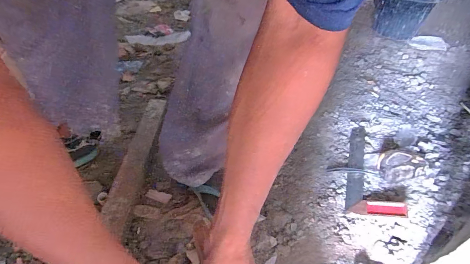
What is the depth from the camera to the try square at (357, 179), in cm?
75.5
